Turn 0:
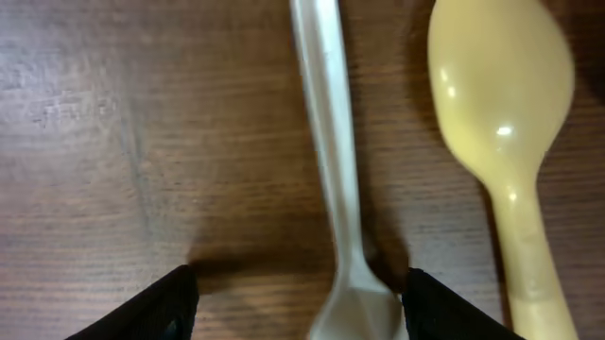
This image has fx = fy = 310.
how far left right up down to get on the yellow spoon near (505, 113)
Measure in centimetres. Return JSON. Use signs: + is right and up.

{"right_cm": 5.1, "up_cm": 5.2}

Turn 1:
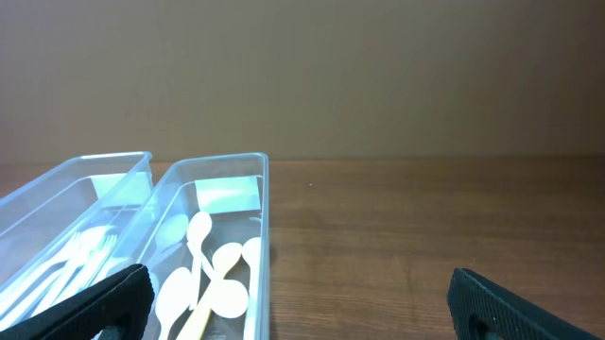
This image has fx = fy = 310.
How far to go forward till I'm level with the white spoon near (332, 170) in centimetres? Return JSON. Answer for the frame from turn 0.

{"result_cm": 0.6}

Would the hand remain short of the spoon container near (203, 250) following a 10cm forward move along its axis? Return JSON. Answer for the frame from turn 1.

{"result": true}

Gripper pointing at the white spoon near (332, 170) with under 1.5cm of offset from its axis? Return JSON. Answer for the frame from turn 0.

{"result": false}

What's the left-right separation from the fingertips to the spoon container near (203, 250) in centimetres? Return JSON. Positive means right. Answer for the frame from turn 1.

{"right_cm": -12.3}

